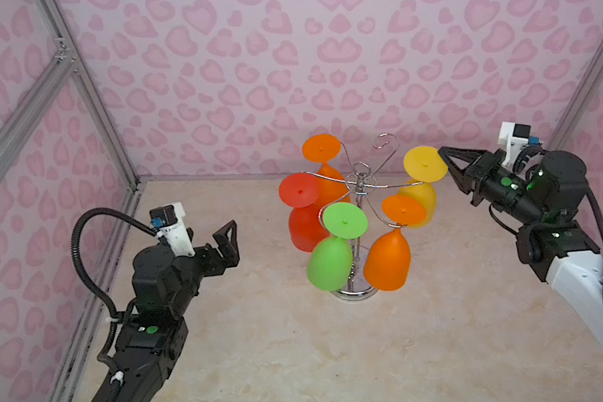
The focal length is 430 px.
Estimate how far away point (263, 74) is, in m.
1.024
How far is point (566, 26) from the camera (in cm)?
93.9
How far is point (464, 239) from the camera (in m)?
1.092
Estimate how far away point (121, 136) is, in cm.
115.0
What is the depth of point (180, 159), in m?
1.217
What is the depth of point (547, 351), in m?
0.912
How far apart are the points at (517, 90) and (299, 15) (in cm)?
56.5
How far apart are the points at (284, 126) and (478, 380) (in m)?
0.750
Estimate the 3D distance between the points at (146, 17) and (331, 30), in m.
0.400
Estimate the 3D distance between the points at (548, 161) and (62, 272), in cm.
97.5
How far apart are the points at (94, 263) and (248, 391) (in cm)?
53.7
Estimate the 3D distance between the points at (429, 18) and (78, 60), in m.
0.780
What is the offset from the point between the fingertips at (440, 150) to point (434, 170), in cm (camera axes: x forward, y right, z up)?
-1.2, -1.3, -3.7
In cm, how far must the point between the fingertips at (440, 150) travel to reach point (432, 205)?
12.8
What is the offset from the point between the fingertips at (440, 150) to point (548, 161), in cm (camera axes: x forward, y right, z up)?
-15.4, 10.3, -3.8
